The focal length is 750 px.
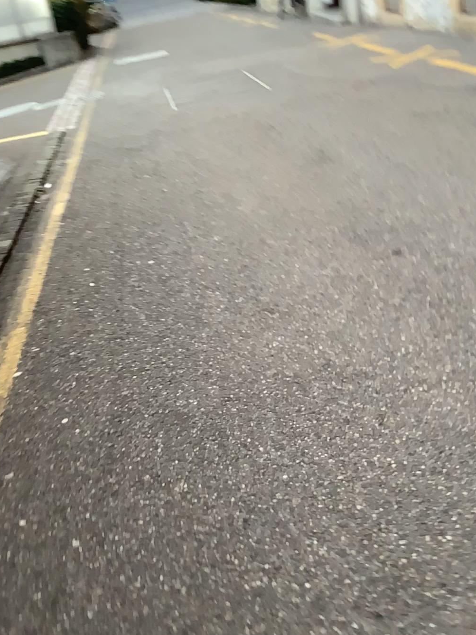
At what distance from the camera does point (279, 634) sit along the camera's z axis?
1.66m

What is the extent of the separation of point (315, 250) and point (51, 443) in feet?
5.80

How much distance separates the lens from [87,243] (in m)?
4.71

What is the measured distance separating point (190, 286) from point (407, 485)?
1.93 metres

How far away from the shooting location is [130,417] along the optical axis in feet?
8.77

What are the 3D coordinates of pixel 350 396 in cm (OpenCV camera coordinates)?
(38, 26, 251)

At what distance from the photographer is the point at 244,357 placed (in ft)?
9.60

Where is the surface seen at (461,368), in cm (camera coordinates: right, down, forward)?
(76, 17, 253)

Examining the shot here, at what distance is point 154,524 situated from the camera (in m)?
2.10

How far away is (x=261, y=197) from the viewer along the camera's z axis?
15.7ft

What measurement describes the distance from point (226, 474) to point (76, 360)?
3.91 ft

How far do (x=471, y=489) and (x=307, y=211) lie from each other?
105 inches

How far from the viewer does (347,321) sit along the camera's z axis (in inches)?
119

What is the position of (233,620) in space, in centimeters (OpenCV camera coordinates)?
(-1, 70, 173)

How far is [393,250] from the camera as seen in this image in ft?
11.9

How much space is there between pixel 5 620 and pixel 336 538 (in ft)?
2.81

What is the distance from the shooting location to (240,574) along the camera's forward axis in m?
1.86
